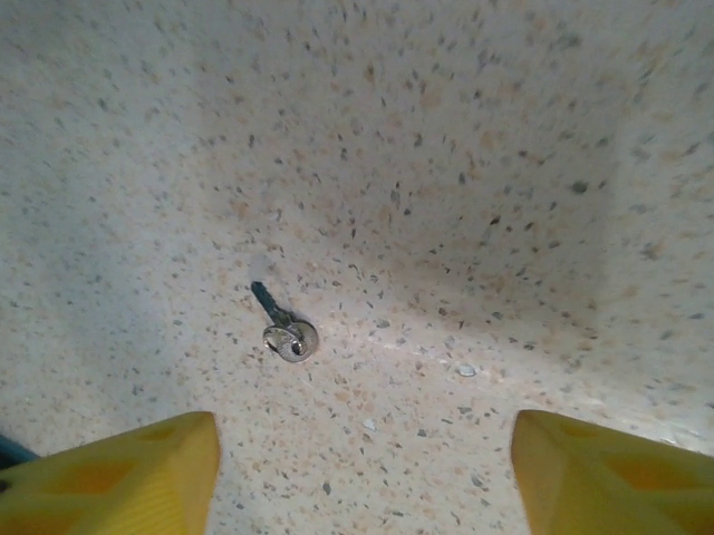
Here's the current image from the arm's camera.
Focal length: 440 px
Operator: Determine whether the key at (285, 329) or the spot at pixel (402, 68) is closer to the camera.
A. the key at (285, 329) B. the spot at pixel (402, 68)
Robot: B
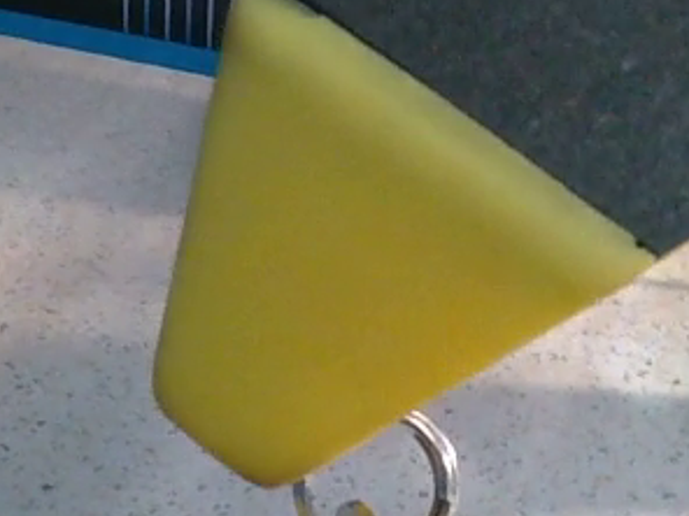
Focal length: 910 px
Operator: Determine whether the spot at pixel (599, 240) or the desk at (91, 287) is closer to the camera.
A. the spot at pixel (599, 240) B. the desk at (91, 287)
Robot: A
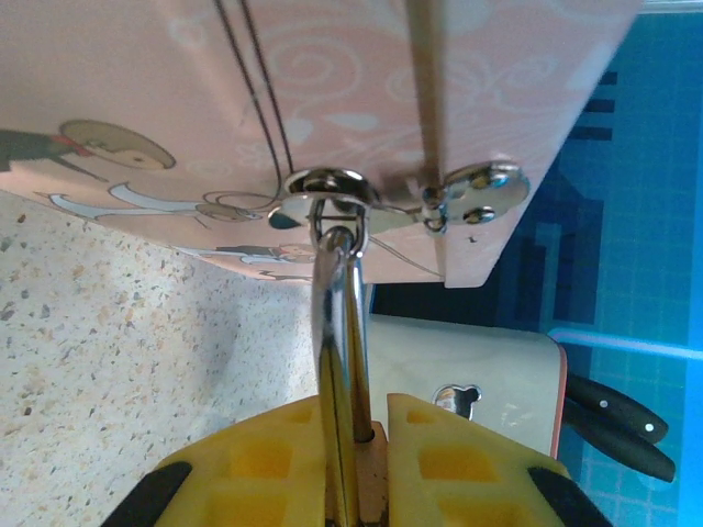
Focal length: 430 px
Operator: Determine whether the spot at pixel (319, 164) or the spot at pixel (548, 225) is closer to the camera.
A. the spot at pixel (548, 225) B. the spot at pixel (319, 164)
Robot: B
